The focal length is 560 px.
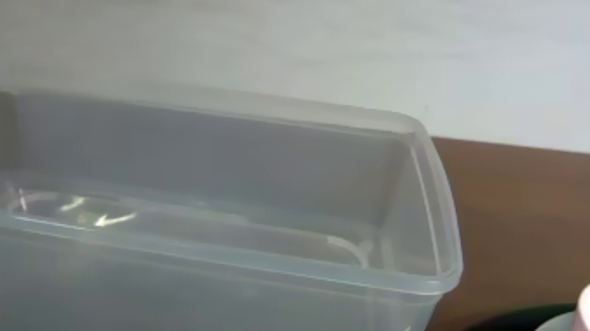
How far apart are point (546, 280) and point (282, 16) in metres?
0.350

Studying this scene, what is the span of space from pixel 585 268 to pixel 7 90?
46.6 cm

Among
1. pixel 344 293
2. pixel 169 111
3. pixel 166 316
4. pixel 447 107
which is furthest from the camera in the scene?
pixel 447 107

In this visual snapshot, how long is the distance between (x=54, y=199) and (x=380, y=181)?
0.839ft

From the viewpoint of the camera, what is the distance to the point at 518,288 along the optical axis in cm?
41.9

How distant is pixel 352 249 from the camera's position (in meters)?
0.426

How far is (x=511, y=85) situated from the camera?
621mm

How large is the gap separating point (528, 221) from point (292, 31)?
29.4cm

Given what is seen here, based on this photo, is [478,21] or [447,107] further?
[447,107]

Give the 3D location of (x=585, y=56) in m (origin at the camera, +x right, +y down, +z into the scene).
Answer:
(0.294, -0.111, 0.605)

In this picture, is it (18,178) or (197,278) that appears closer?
(197,278)

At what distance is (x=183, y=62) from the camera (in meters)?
0.614

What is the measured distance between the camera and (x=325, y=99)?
0.631 metres

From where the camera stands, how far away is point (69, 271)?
256 millimetres

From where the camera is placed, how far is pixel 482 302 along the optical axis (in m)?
0.399

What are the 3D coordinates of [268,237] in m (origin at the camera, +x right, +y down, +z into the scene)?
(-0.021, 0.055, 0.427)

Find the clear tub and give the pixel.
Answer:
(138, 230)

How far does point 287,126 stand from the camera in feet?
1.334
